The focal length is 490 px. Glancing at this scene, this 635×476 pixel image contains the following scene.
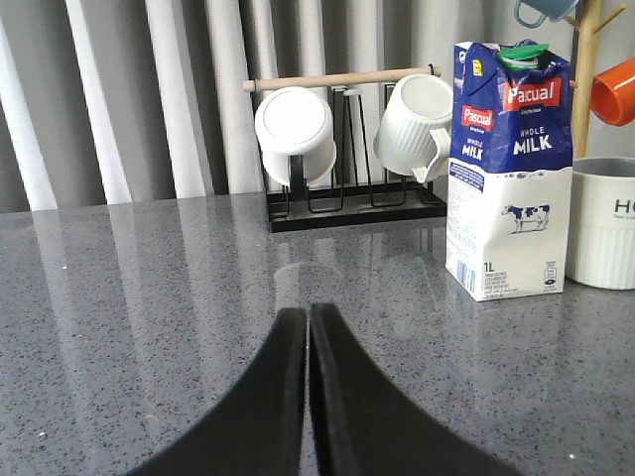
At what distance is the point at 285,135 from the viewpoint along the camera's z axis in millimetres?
525

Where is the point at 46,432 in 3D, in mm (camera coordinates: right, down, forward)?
(-159, 127, 287)

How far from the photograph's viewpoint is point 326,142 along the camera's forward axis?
0.545 m

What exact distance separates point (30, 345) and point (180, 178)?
15.93 inches

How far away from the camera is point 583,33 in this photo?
2.091 feet

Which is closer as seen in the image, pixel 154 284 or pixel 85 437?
pixel 85 437

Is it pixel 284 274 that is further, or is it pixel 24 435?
pixel 284 274

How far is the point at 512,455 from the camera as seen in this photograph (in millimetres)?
249

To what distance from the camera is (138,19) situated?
27.96 inches

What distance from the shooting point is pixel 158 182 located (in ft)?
2.539

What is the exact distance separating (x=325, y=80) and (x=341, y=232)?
0.187 metres

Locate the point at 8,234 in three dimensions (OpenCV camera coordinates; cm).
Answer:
(-40.8, 2.4, 64.7)

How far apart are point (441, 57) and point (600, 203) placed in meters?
0.430

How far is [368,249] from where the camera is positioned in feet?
1.679

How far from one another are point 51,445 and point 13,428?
0.035 meters

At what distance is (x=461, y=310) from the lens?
0.383 metres

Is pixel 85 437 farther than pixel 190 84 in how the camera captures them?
No

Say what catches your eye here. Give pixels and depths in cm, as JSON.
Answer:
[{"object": "milk", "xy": [508, 169], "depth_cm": 35.1}]
